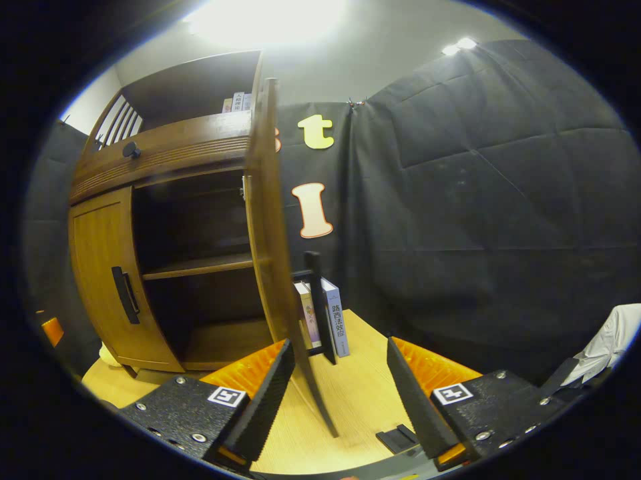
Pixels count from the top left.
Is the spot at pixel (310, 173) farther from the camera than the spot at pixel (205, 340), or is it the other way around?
the spot at pixel (310, 173)
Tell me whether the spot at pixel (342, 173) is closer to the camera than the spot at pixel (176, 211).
no
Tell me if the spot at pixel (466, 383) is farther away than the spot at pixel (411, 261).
no
